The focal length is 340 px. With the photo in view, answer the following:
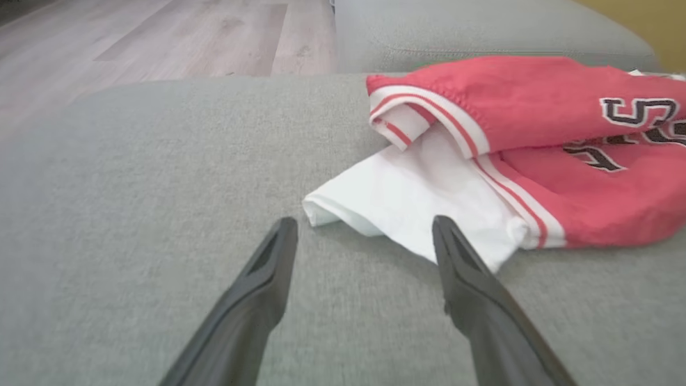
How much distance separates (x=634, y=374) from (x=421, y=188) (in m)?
0.121

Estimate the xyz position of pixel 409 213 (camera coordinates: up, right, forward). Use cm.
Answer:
(-1.0, 3.4, 17.3)

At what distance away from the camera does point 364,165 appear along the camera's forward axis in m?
0.196

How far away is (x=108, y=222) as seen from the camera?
0.199m

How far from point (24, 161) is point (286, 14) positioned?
1884 millimetres

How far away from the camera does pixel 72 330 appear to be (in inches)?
5.94

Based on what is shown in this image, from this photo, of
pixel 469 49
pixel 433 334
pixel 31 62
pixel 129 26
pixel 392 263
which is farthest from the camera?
pixel 129 26

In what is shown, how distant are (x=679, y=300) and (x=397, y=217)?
0.141 meters

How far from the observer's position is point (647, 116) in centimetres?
20.3

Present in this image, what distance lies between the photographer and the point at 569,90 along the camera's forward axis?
209 mm

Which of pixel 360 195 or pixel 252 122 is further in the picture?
pixel 252 122

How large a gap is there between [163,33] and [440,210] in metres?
1.903

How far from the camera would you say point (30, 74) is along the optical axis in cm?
130.8

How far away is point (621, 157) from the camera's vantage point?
0.687ft

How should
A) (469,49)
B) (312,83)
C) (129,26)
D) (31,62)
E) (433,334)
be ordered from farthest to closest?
(129,26), (31,62), (469,49), (312,83), (433,334)

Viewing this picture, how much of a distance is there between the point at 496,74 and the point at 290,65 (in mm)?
1252

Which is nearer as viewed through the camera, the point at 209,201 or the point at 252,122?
the point at 209,201

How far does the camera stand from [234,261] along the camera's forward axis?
0.566ft

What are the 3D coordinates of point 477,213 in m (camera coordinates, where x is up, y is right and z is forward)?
(-0.010, 0.070, 0.172)

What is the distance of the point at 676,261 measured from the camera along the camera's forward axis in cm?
16.0

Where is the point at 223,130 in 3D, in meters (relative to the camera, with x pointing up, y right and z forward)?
(0.049, -0.092, 0.270)

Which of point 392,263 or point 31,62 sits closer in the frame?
point 392,263

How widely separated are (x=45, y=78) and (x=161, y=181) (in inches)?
58.80
